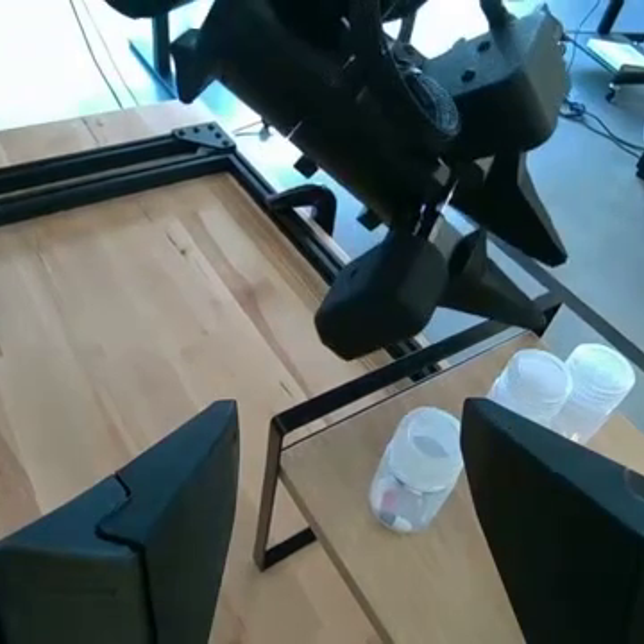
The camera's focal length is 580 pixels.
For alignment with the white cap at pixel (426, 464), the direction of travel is right.
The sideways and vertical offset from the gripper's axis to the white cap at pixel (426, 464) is 4.0 cm to the right and 8.5 cm down.
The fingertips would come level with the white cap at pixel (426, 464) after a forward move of 11.0 cm.
